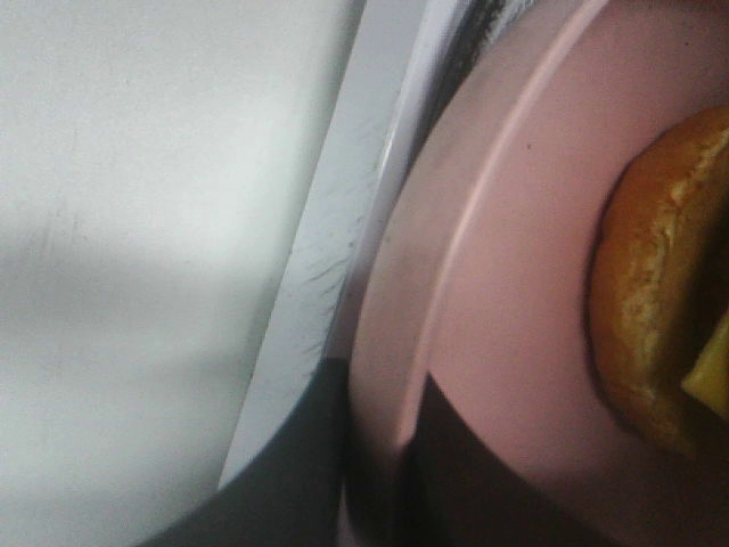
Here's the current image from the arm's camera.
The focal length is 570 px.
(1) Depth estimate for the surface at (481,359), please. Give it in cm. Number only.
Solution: 14.0
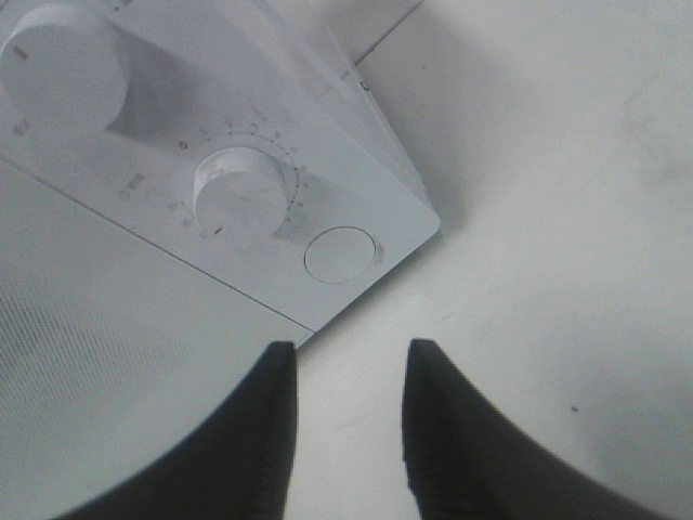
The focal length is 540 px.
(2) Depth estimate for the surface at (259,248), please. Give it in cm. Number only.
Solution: 24.8
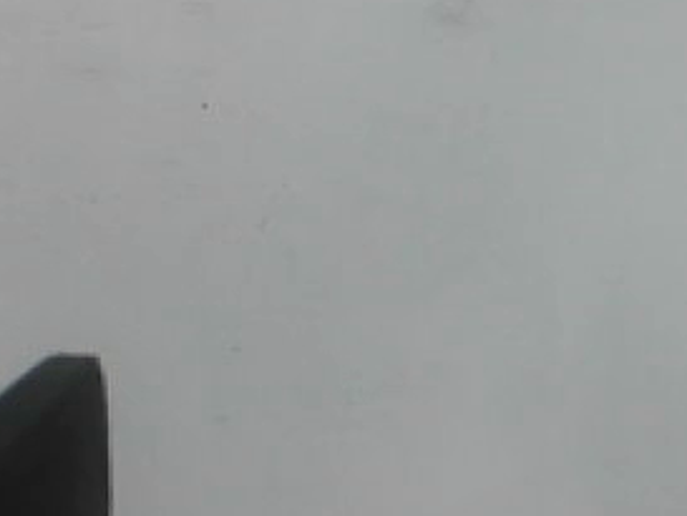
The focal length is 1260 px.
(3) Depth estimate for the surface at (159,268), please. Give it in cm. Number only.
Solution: 43.1
